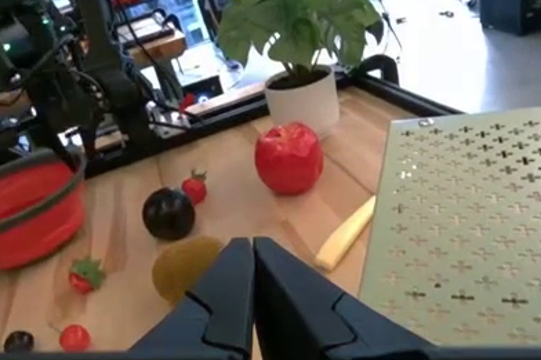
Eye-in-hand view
**I want to add a text label beside the strawberry at (x=86, y=275) on its side facing the gripper. Should it go to the left or right of the strawberry at (x=86, y=275)?
a: left
b: right**
b

**If y coordinates were measured upward from the bottom edge of the photo, which of the strawberry at (x=86, y=275) or the potted plant at (x=300, y=14) would have the larger y?
a: the strawberry
b: the potted plant**
b

**From the camera's view, which side of the kiwi at (x=187, y=257) should you push, left or right, to slide it toward the potted plant at (x=300, y=14)?
a: right
b: left**
b

**To guard the potted plant at (x=300, y=14) against a sideways collision with the kiwi at (x=187, y=257), on which side of the potted plant at (x=300, y=14) should a bumper go, left or right?
a: right
b: left**
b

**If the image centre were the origin and the x-axis pointed left, would the strawberry at (x=86, y=275)'s x value be negative or positive?
a: negative
b: positive**
b

